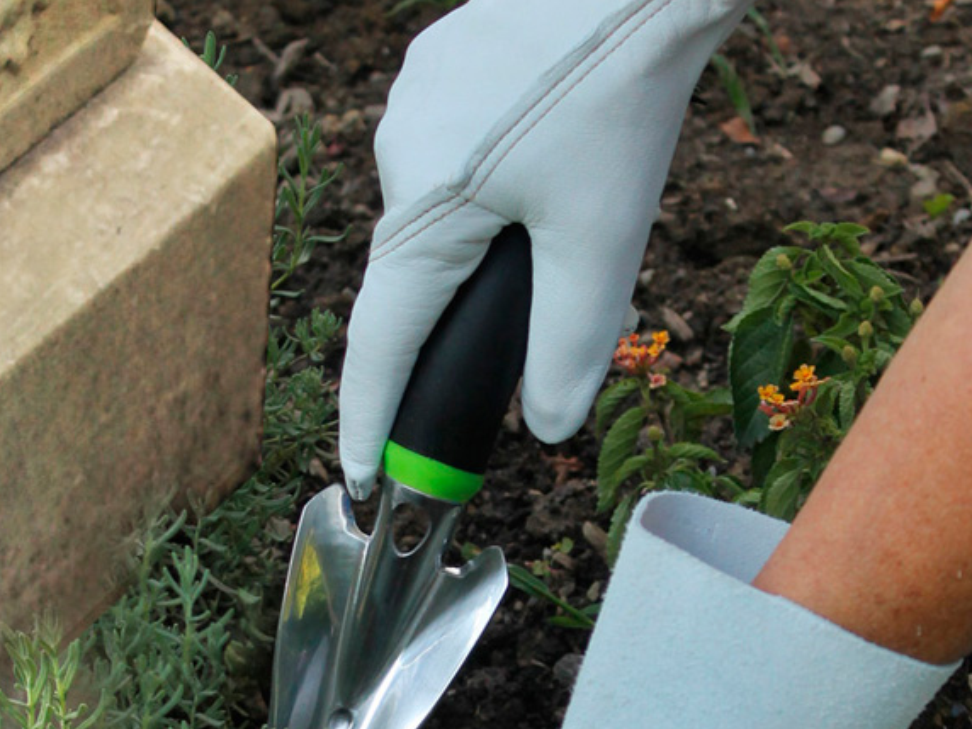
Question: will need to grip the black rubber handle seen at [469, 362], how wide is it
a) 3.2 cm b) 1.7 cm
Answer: a)

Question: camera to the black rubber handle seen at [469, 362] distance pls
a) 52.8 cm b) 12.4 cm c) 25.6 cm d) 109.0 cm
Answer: d)

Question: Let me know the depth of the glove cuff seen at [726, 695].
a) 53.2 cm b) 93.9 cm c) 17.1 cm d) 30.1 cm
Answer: b)

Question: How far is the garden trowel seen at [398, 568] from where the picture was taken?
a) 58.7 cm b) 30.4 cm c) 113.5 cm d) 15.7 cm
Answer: c)

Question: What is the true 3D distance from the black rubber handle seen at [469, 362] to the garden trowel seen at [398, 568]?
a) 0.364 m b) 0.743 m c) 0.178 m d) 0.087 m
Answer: d)

